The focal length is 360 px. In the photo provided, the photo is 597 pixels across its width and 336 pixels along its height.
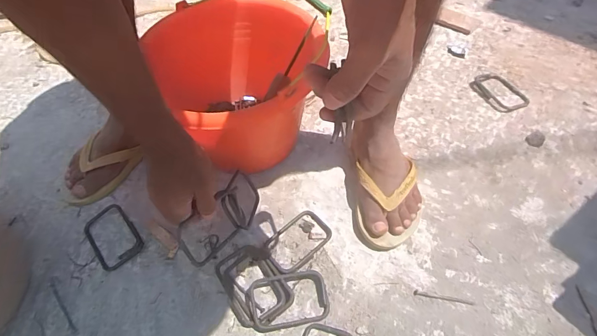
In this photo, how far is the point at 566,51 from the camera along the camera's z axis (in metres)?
0.791

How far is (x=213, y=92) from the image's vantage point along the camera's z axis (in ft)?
2.180

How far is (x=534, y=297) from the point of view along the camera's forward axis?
48.2 cm

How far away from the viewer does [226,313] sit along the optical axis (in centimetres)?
49.3

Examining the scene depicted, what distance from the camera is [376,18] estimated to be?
9.09 inches

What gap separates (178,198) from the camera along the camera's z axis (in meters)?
0.420

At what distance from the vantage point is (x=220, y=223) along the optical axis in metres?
0.575

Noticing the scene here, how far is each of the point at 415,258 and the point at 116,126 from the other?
53.7 centimetres

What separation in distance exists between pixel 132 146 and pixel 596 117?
2.756ft

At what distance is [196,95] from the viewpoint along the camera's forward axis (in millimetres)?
645

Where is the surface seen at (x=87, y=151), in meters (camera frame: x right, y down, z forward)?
(-0.363, -0.029, 0.615)

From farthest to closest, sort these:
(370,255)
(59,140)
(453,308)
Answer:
(59,140) > (370,255) > (453,308)

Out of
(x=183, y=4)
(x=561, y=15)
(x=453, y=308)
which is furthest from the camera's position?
(x=561, y=15)

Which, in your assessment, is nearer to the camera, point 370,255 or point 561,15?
point 370,255

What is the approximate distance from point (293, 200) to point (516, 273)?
13.40 inches

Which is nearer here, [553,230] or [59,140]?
[553,230]

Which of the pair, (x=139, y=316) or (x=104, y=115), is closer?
(x=139, y=316)

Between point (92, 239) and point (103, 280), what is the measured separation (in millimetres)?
76

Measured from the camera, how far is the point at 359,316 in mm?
482

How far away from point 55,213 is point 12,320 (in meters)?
0.167

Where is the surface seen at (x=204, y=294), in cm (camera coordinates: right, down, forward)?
(-13.3, 18.0, 51.0)

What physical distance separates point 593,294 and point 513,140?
27.5cm

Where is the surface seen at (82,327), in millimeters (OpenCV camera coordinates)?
(-295, 218, 487)
